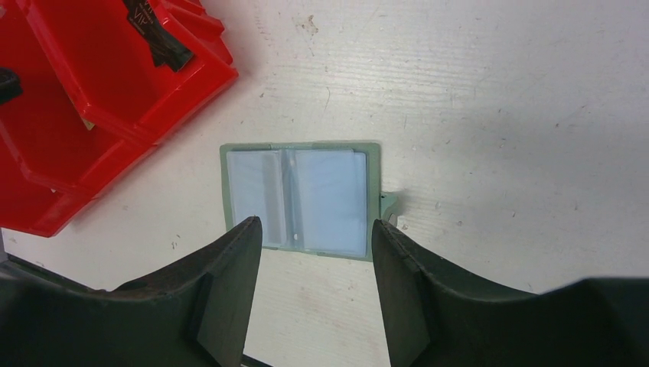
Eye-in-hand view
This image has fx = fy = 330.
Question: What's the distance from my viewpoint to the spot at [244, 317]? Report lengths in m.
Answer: 0.115 m

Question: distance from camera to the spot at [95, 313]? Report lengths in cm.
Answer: 4.3 cm

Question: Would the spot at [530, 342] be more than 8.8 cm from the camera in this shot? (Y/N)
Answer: N

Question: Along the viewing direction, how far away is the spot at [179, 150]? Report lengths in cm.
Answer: 35.7 cm

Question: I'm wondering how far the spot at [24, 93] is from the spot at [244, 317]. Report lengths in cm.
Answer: 41.6 cm

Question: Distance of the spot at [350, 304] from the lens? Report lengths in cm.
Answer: 31.3 cm

